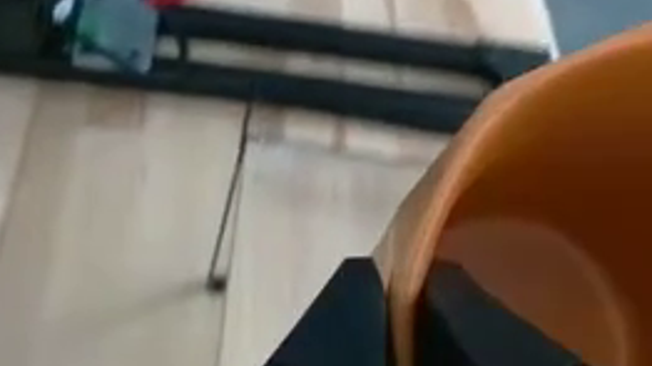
shallower of the spot at [401, 153] and the spot at [481, 227] = the spot at [481, 227]
the spot at [444, 287] depth estimate = 0.10 m
the spot at [576, 168] distance from viewpoint = 0.14 m
the spot at [160, 95] observed depth = 0.55 m
depth to the spot at [329, 354] = 0.08 m
